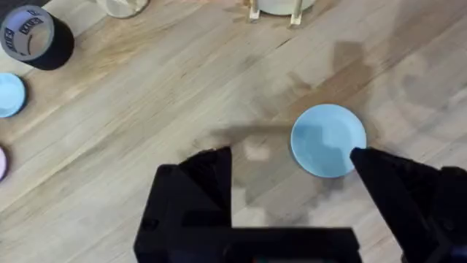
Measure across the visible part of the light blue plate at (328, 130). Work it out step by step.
Real size ≈ 11.3 cm
Opposite edges: (310, 171), (344, 108)
Apparent size = sqrt((344 - 310)^2 + (171 - 108)^2) = 72 px
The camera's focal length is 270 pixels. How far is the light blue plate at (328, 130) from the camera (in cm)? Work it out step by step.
Distance from the camera = focal length * real size / apparent size = 270 * 11.3 / 72 = 42.4 cm
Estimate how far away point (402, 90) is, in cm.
41.9
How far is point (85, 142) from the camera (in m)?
0.453
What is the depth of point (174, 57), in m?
0.454
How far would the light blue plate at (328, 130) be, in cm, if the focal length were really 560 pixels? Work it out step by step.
Distance from the camera = focal length * real size / apparent size = 560 * 11.3 / 72 = 87.9 cm
